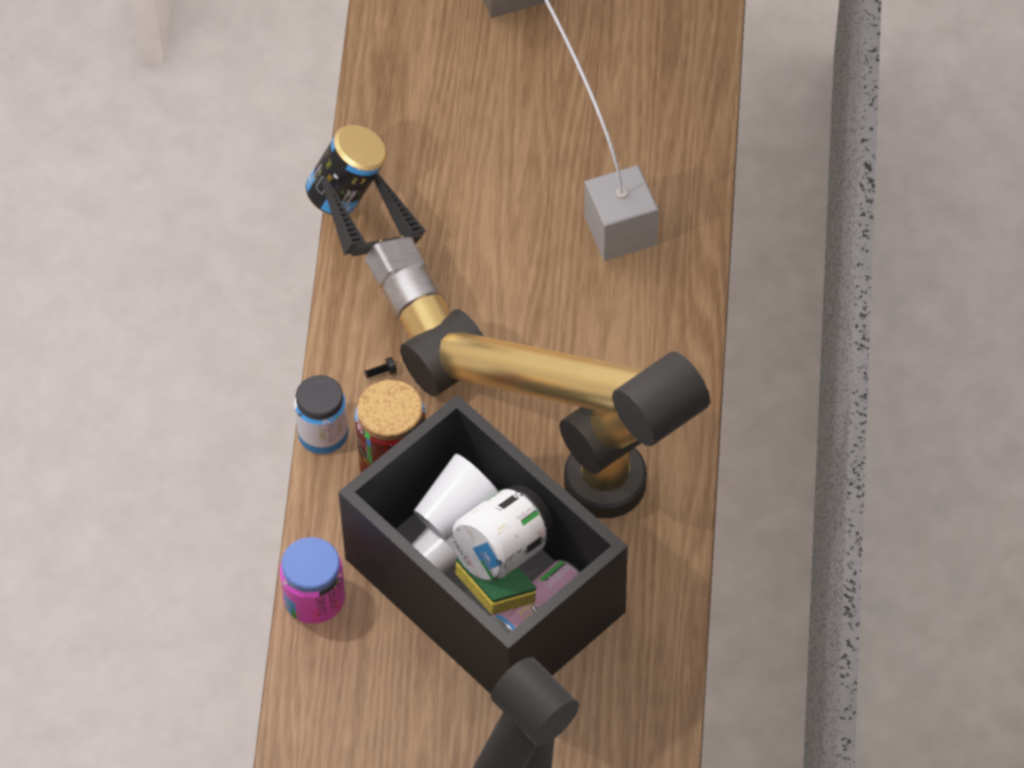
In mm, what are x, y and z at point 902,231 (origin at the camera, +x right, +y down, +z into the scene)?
(614, -240, 6076)

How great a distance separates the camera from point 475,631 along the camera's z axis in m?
4.65

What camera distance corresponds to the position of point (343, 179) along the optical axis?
197.94 inches

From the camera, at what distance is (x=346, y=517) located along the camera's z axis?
475.1cm

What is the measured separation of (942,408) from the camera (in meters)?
5.91

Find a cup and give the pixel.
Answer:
(453, 496)

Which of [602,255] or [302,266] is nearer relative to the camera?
[602,255]

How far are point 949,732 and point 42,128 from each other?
5.789 ft

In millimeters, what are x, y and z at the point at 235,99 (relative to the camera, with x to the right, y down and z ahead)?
(-446, -459, 6225)

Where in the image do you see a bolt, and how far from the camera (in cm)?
[382,368], 498.8 cm

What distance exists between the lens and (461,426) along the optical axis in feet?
15.76

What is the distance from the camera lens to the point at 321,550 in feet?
15.61

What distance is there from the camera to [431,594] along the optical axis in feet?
15.38

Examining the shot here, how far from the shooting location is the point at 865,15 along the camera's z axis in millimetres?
4896

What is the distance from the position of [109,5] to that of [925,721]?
1.82 metres

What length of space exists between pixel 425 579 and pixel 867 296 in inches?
25.01

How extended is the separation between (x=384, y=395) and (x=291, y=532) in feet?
0.73

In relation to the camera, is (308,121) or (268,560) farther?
(308,121)

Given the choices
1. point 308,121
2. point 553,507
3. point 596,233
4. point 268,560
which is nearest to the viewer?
point 553,507
